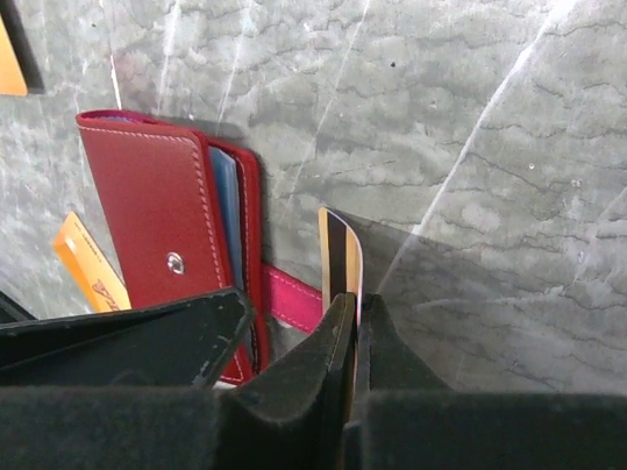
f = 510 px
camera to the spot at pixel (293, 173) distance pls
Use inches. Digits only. 6
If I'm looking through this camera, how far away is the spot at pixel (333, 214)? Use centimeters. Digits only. 16
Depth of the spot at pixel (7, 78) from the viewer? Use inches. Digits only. 10
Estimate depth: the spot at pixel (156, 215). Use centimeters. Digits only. 19
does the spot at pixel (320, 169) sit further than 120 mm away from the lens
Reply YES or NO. YES
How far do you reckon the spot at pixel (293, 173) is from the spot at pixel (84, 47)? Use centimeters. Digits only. 11
